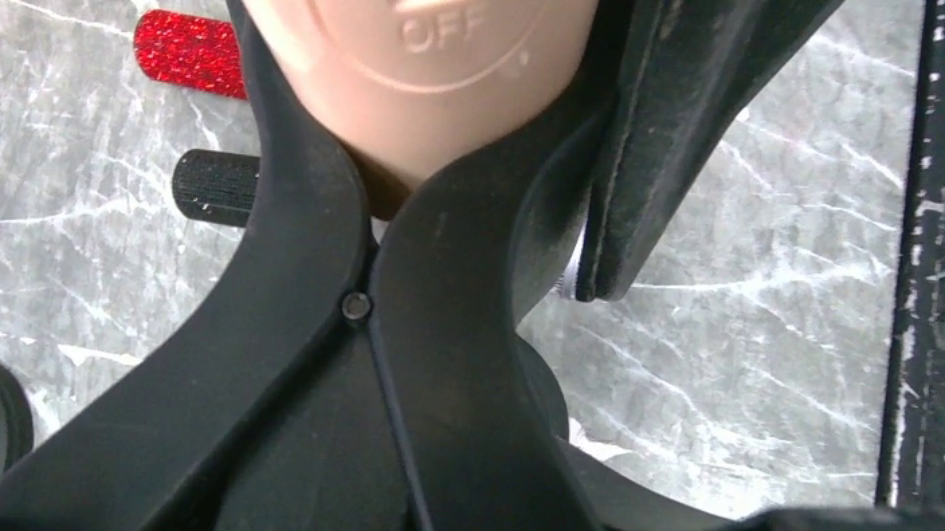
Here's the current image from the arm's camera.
Operator: What is the separation between the fingertips and the glittery red microphone at (188,56)? I need it in cm. Roughly is fine. Write numbers in words.
Robot: Twenty-seven centimetres
